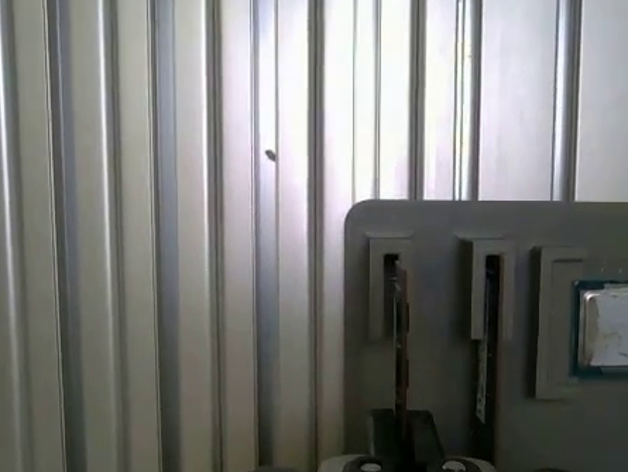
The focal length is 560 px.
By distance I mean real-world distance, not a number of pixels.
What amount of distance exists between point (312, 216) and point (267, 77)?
57mm

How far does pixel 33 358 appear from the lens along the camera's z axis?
0.758 ft

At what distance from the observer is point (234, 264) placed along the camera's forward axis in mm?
225

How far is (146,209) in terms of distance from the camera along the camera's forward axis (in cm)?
22.7

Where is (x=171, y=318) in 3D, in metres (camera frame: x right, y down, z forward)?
(-0.057, 0.033, 0.227)

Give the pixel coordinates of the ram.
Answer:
[397,334]

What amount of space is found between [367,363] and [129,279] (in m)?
0.101

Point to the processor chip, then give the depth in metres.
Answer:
(621,327), 0.196 metres

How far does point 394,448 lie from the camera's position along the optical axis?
132 millimetres

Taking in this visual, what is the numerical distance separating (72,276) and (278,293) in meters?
0.082

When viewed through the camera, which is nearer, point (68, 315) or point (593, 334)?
point (593, 334)

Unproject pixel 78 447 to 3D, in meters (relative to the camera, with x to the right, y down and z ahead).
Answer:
(-0.097, 0.087, 0.231)

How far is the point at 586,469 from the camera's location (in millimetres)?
209

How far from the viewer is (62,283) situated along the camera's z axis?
230 mm

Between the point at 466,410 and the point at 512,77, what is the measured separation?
0.433ft

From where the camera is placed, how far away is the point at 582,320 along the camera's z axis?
0.197 meters

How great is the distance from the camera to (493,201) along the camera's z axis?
211 mm

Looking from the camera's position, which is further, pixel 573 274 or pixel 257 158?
pixel 257 158
